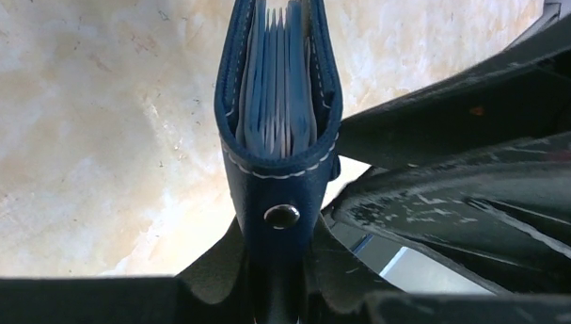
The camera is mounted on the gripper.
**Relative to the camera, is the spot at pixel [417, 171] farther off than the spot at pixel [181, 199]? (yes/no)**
No

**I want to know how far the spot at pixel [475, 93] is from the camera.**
123 mm

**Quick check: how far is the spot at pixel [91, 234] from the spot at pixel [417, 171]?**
162 mm

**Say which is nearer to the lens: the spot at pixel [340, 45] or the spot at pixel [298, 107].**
The spot at pixel [298, 107]

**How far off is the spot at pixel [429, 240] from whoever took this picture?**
120 mm

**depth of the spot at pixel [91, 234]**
198 mm

